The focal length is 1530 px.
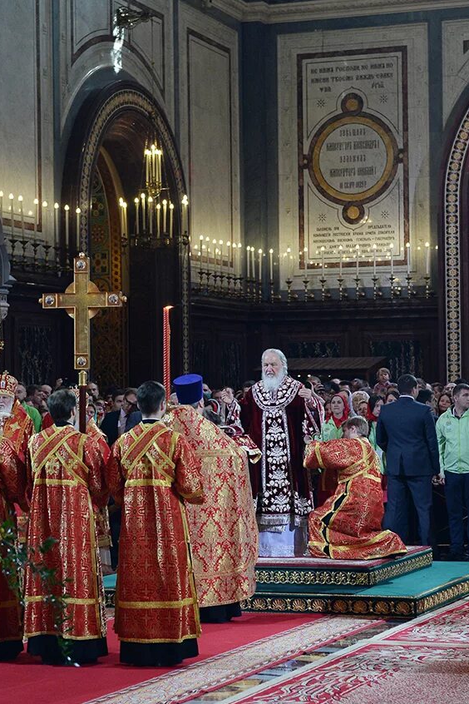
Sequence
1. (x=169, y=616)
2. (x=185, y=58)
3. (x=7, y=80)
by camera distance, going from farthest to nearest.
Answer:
(x=185, y=58), (x=7, y=80), (x=169, y=616)

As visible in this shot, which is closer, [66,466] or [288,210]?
[66,466]

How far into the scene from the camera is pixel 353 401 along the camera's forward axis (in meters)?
13.7

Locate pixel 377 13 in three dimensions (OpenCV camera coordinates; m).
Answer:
(2.12, -5.00, 22.70)

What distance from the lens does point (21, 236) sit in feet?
53.7

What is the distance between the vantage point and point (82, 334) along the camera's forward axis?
31.4ft

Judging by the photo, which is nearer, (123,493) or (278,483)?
(123,493)

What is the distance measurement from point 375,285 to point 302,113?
2883 mm

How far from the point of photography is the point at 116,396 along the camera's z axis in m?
14.9

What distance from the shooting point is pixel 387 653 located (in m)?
8.81

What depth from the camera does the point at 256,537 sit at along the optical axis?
33.9ft

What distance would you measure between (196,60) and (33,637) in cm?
1412

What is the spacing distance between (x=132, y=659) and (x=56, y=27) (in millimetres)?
10484

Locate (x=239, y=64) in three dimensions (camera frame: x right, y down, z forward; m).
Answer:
(0.07, -4.30, 23.02)

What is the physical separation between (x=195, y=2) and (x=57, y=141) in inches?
197

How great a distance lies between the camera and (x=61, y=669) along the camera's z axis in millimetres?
8384

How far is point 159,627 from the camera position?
8.44m

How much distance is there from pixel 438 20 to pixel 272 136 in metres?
2.98

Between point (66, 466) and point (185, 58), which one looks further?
point (185, 58)

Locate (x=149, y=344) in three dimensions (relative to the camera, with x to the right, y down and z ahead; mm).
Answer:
(-1087, -101, 19574)

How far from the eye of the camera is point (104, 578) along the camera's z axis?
11572 mm

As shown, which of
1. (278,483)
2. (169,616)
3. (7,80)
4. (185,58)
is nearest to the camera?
(169,616)

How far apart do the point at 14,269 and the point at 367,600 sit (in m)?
7.01
